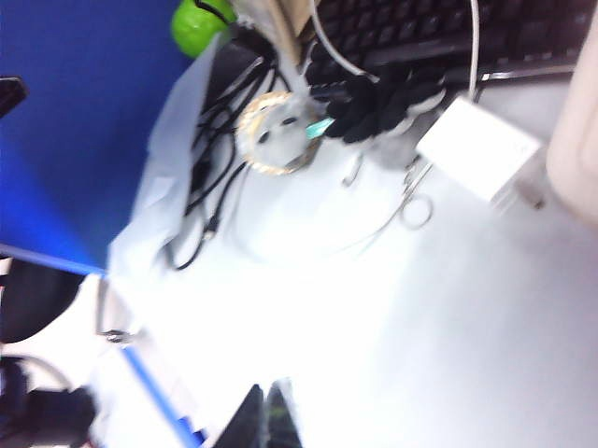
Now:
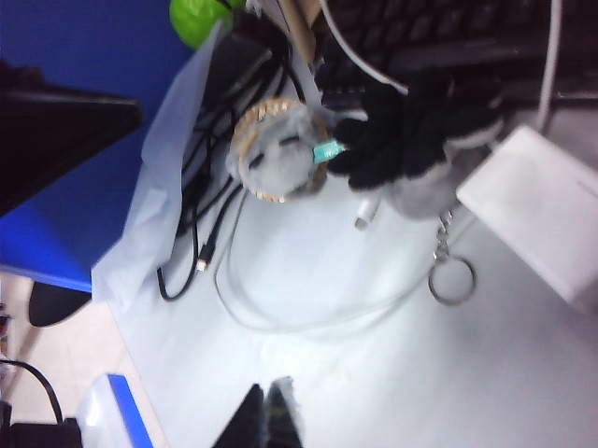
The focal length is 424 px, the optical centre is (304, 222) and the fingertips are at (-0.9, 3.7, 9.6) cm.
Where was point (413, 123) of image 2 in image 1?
[385, 99]
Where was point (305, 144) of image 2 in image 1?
[300, 124]
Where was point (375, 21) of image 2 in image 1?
[351, 30]
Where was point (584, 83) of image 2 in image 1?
[497, 68]
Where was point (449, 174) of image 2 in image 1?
[412, 133]
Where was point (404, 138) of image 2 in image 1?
[379, 108]
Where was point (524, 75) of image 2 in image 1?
[458, 64]
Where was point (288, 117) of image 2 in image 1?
[287, 103]
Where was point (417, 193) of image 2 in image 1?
[390, 147]
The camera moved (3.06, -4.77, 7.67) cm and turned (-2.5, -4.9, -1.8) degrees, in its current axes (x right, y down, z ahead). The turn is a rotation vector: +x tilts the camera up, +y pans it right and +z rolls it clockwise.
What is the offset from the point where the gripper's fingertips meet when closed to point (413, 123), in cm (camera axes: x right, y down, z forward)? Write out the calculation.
Match in image 1: (385, 99)
Lens distortion: small
With the camera's turn undone = (385, 99) rotated by (2.5, 4.9, 1.8) degrees = (429, 79)
Parallax in y = 79 − 123 = -44 px
Pixels from centre = 79 − 222 = -143 px
Depth = (focal length × move down − pixels from centre × move ahead) / parallax = (424 × (-4.77) − (-143) × 7.67) / (-44) = (-2022.48 − (-1096.81)) / (-44) = -925.67 / (-44) = 21.0 cm
Right of the camera = (x − centre x) × depth / focal length = (413 − 304) × 21.0 / 424 = 5.4 cm
Down from the camera = (y − centre y) × depth / focal length = (123 − 222) × 21.0 / 424 = -4.9 cm
Offset = (right, down, depth) − fingertips = (5.4, -4.9, 21.0) − (-0.9, 3.7, 9.6) = (6.3, -8.6, 11.4) cm
Between the fingers? no
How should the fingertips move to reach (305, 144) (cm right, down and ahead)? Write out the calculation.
Match in image 1: (300, 124)
Lens distortion: small
With the camera's turn undone = (300, 124) rotated by (2.5, 4.9, 1.8) degrees = (340, 104)
Parallax in y = 104 − 144 = -40 px
Pixels from centre = 104 − 222 = -118 px
Depth = (focal length × move down − pixels from centre × move ahead) / parallax = (424 × (-4.77) − (-118) × 7.67) / (-40) = (-2022.48 − (-905.06)) / (-40) = -1117.42 / (-40) = 27.9 cm
Right of the camera = (x − centre x) × depth / focal length = (305 − 304) × 27.9 / 424 = 0.1 cm
Down from the camera = (y − centre y) × depth / focal length = (144 − 222) × 27.9 / 424 = -5.1 cm
Offset = (right, down, depth) − fingertips = (0.1, -5.1, 27.9) − (-0.9, 3.7, 9.6) = (1.0, -8.8, 18.3) cm
Between the fingers? no
